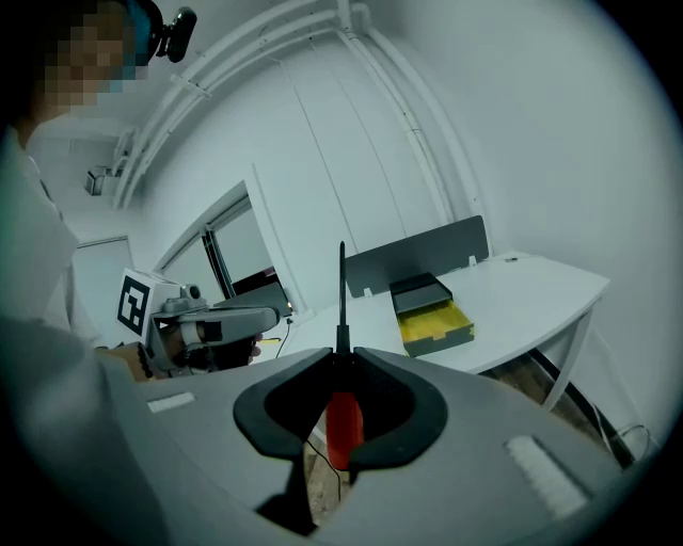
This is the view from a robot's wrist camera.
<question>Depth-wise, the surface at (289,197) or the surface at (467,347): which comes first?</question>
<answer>the surface at (467,347)</answer>
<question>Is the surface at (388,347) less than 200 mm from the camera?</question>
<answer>no</answer>
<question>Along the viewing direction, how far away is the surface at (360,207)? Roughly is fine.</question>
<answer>904 mm</answer>
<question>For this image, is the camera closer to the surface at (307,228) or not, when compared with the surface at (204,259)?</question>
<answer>yes</answer>
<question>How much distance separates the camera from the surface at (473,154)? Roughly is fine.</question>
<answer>636 mm</answer>
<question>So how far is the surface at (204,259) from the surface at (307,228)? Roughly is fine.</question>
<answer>1286 mm</answer>
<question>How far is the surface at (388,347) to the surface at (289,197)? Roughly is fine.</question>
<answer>990 mm</answer>
